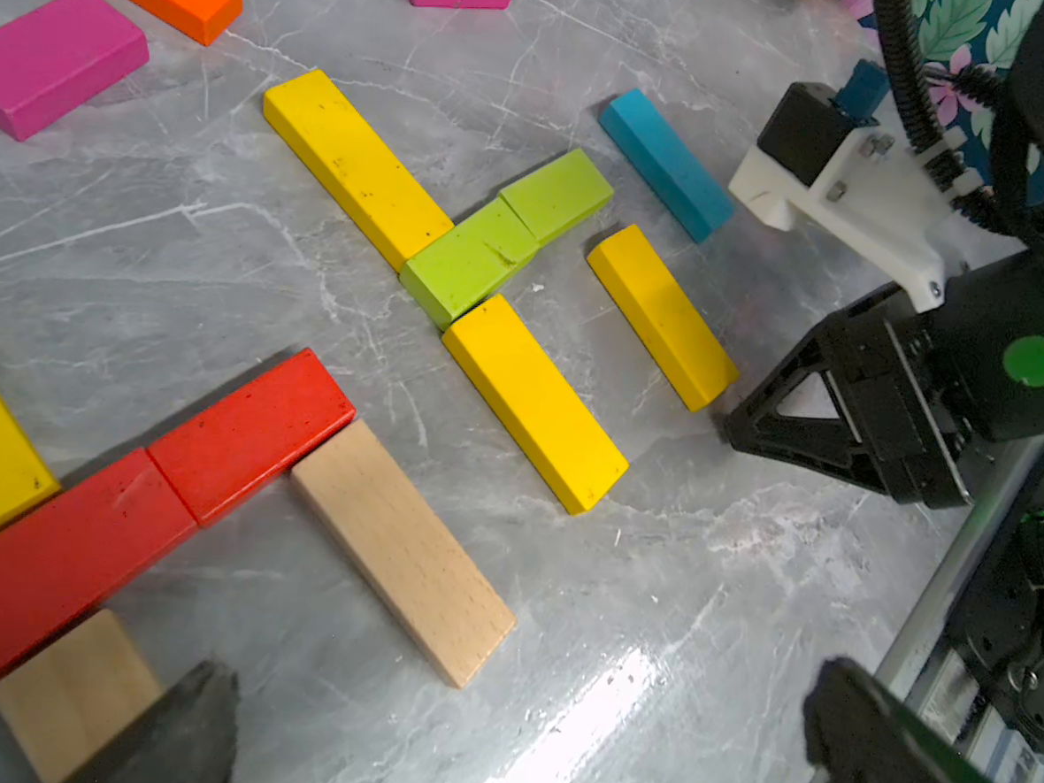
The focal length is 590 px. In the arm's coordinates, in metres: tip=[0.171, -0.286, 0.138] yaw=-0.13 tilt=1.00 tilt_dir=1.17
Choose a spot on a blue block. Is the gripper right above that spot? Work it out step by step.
Blue block: pixel (633, 121)
Going straight down, the gripper lands at: (388, 685)
Error right in the picture ~ 0.103 m
Error up in the picture ~ 0.265 m
Picture right, in the arm's axes = (cos(yaw), sin(yaw)) = (cos(-0.13), sin(-0.13)) = (0.992, -0.130)
Picture up, in the arm's axes = (-sin(yaw), cos(yaw)) = (0.130, 0.992)
Move = error right * picture right + error up * picture up = 0.103 * (0.992, -0.130) + 0.265 * (0.130, 0.992) = (0.137, 0.249) m
New position = tip + move = (0.171, -0.286) + (0.137, 0.249) = (0.308, -0.037) m
Distance to move = sqrt(0.137**2 + 0.249**2) = 0.284 m
Lined up (within 0.02 m)? 0.284 >= 0.02, so no
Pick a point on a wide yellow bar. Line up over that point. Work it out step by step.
Wide yellow bar: pixel (315, 118)
Going straight down, the gripper lands at: (388, 685)
Error right in the picture ~ -0.059 m
Error up in the picture ~ 0.201 m
Picture right, in the arm's axes = (cos(yaw), sin(yaw)) = (cos(-0.13), sin(-0.13)) = (0.992, -0.130)
Picture up, in the arm's axes = (-sin(yaw), cos(yaw)) = (0.130, 0.992)
Move = error right * picture right + error up * picture up = -0.059 * (0.992, -0.130) + 0.201 * (0.130, 0.992) = (-0.032, 0.207) m
New position = tip + move = (0.171, -0.286) + (-0.032, 0.207) = (0.139, -0.079) m
Distance to move = sqrt((-0.032)**2 + 0.207**2) = 0.209 m
Lined up before the move (within 0.02 m)? 0.209 >= 0.02, so no
